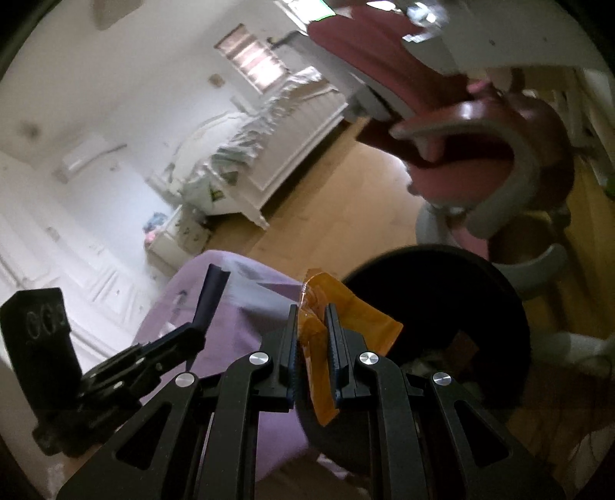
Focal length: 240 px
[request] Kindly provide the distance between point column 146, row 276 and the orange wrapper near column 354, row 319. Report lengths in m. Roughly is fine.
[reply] 2.9 m.
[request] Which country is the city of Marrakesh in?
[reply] Morocco
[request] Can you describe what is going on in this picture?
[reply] A black gripper holds a crumpled, orange-yellow wrapper over a round black bin with some litter inside. Around it is a room with a wooden floor, a reddish chair and a piece of cloth-covered furniture. A white bed stands by the far wall, below a small window.
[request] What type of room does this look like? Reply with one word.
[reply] Bedroom
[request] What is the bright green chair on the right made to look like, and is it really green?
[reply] It's not green; it's a reddish padded chair.
